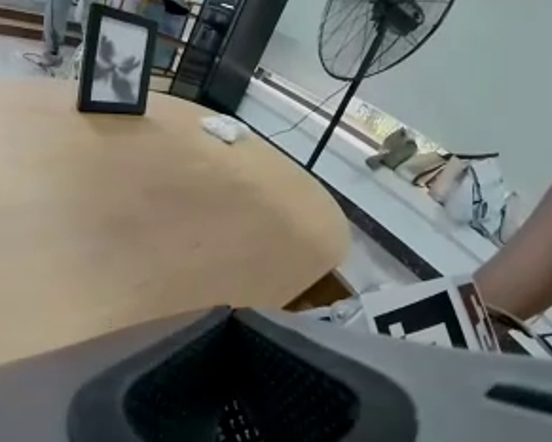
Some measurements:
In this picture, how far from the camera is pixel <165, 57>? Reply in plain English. Estimated at 2.07 metres.
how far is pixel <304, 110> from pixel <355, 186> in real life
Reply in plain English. About 0.66 metres.
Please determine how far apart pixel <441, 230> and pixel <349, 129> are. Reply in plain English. Estimated: 0.89 metres.
